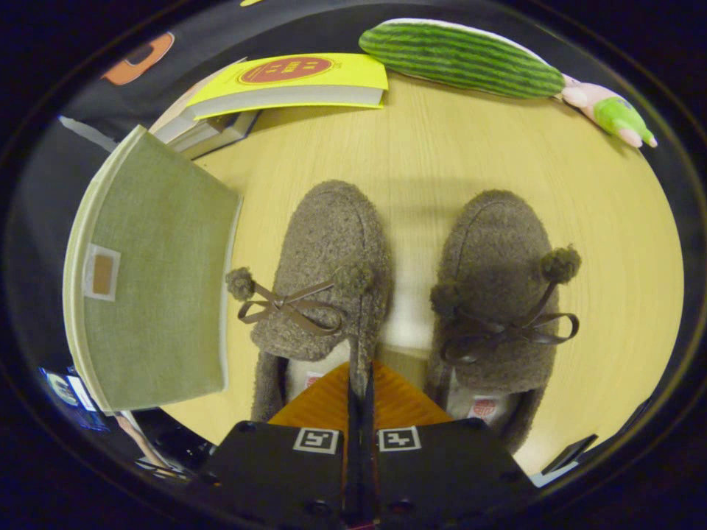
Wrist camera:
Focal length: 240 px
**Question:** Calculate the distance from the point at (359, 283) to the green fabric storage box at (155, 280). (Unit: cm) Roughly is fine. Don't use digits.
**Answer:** Seventeen centimetres

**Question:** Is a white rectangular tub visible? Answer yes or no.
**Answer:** No

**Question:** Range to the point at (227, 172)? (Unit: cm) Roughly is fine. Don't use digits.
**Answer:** Thirty centimetres

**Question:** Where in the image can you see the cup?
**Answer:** Not in this picture

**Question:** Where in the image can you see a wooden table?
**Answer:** (440, 170)

